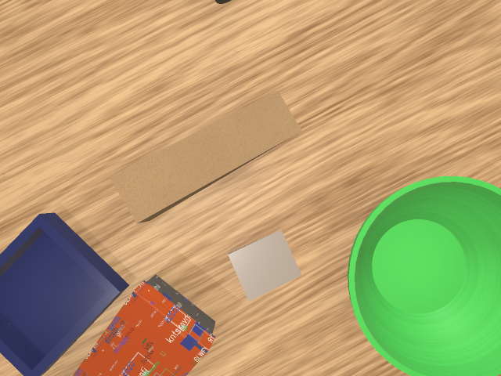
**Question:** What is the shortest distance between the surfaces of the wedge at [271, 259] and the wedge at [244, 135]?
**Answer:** 60 millimeters.

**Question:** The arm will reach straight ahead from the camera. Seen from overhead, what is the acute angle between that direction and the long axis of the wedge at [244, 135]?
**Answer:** 57°.

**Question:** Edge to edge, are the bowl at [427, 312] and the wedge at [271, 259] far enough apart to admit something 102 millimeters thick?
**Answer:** No.

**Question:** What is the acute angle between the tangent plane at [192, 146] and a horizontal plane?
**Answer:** 14°.

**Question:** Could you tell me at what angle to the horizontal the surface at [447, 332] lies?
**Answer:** 54°.

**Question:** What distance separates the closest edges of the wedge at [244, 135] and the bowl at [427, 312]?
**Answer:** 95 millimeters.

